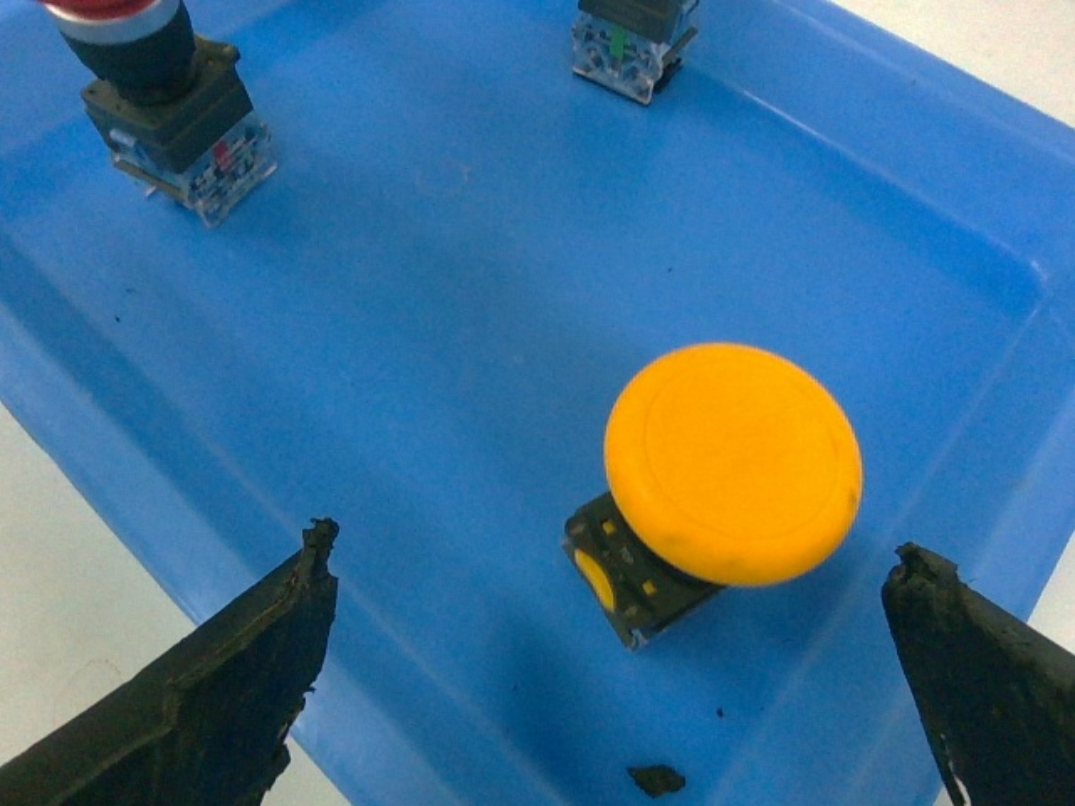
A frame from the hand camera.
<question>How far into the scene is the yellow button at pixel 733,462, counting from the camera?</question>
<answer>0.095 m</answer>
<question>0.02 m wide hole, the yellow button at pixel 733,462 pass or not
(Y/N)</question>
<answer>N</answer>
